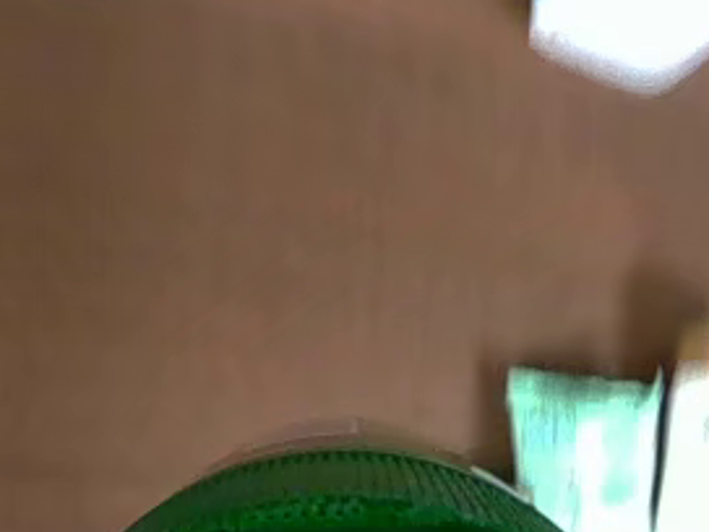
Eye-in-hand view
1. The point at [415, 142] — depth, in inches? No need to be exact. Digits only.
17
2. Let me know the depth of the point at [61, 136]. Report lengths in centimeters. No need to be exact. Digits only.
39
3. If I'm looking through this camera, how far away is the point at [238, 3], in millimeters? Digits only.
428
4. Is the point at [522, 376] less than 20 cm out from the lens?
Nope.
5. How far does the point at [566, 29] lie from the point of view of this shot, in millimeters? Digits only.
460
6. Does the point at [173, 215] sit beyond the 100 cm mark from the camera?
Nope.
